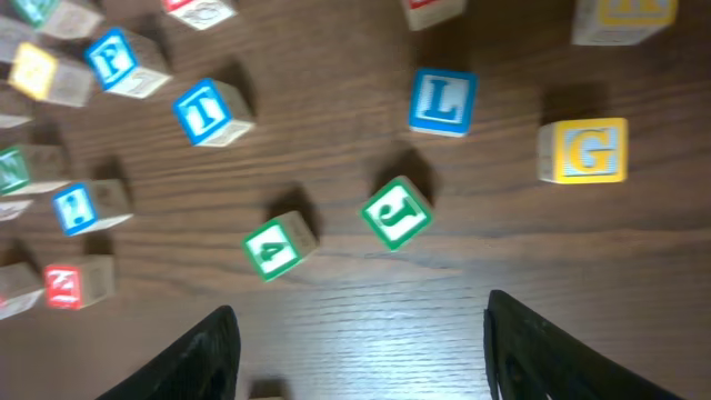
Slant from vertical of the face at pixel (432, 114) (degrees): 88
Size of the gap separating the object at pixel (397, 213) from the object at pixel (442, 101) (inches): 1
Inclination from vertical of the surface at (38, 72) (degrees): 89
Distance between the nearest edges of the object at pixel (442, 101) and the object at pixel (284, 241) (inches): 3
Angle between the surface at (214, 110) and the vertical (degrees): 88
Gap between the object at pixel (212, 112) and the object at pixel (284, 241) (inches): 2
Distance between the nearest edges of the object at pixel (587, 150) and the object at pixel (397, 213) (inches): 2
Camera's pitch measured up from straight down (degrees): 14
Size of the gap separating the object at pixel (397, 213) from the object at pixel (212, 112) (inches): 4
